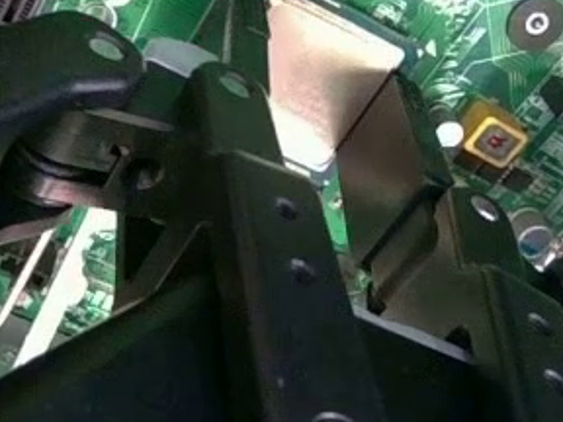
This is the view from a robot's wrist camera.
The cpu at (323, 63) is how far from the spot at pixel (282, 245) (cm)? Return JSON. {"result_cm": 7}
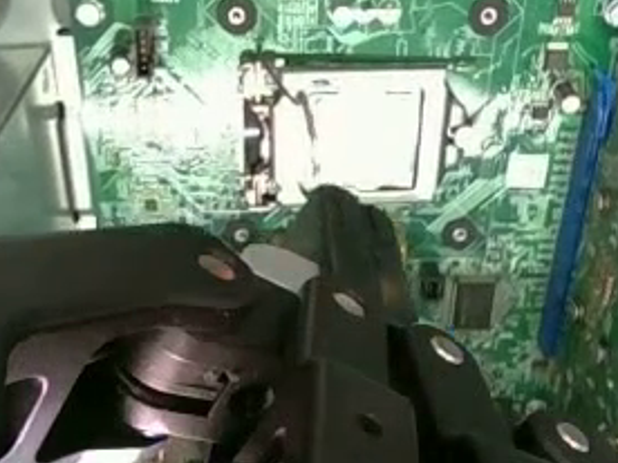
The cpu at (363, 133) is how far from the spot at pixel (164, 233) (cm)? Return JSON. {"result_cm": 17}
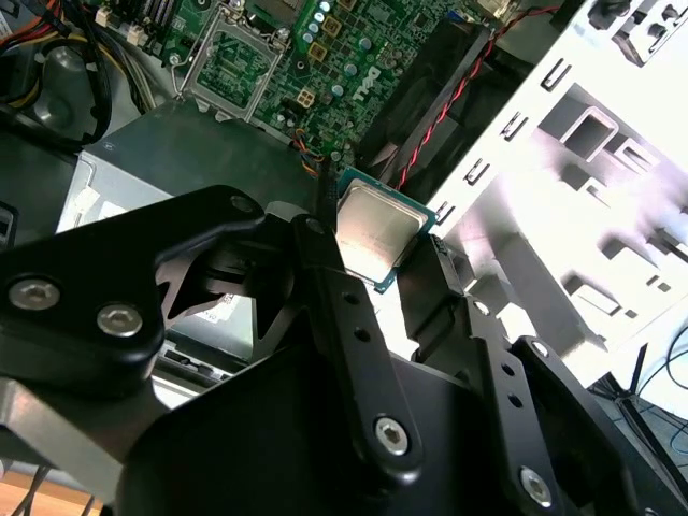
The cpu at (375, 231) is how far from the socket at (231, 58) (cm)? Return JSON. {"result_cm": 21}
